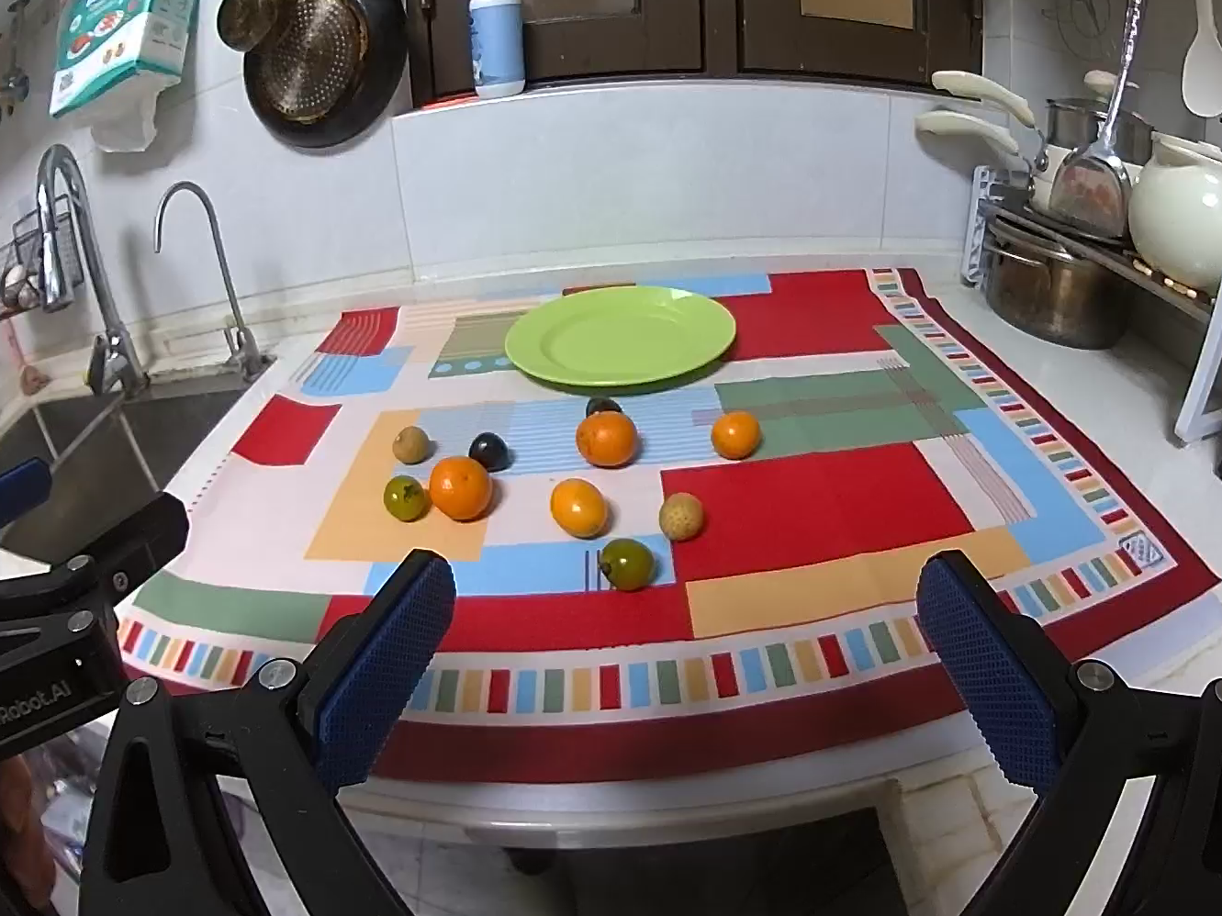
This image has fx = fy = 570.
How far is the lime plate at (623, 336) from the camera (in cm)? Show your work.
Actual size ≈ 21.4 cm
Edge pixels: (505, 346), (735, 326)
Apparent size = √((735 − 505)² + (346 − 326)²) = 231 px
Distance from the camera = focal length × actual size / apparent size = 570 × 21.4 / 231 = 52.8 cm
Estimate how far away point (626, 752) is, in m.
0.200
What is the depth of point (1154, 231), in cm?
35.6
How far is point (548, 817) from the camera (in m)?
0.171
